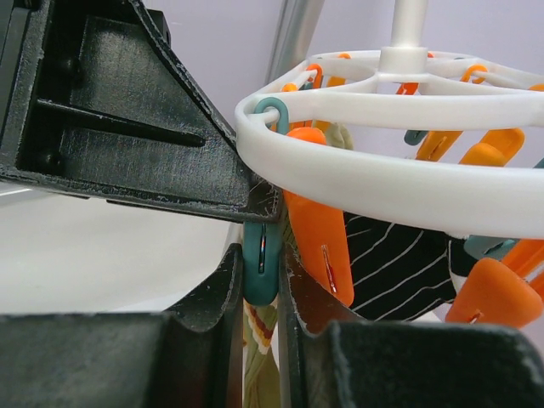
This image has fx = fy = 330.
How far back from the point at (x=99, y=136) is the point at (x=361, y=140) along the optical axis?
Estimated 54.0 cm.
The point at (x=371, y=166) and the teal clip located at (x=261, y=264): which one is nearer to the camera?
The point at (x=371, y=166), I think.
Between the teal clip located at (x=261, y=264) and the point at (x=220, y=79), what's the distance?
About 66.4 cm apart.
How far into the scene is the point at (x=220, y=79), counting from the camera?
The depth is 71.1 cm.
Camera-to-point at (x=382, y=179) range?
Its depth is about 8.0 cm.
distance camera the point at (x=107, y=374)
It's roughly 2.9 cm from the lens.
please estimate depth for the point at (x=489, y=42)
Roughly 41.2 cm from the viewpoint.
